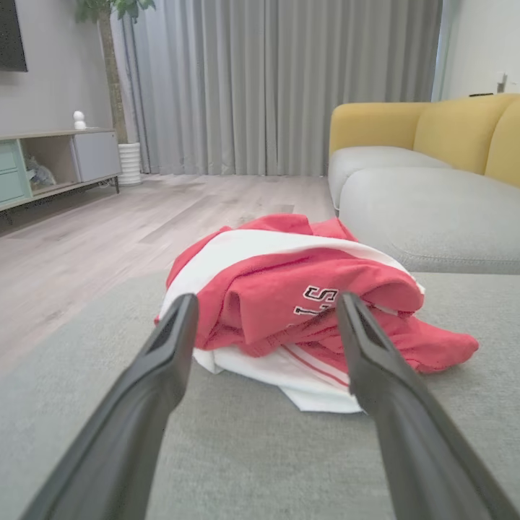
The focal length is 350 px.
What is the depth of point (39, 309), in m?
1.140
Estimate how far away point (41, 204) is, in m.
2.514
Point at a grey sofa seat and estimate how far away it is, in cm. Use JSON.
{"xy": [456, 222], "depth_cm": 72.1}
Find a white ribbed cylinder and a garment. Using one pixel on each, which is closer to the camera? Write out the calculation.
White ribbed cylinder: pixel (129, 150), depth ~ 300.4 cm
Garment: pixel (267, 271), depth ~ 22.3 cm
Compare the depths: 22.3 < 300.4
Closer: garment
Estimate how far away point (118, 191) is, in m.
2.854
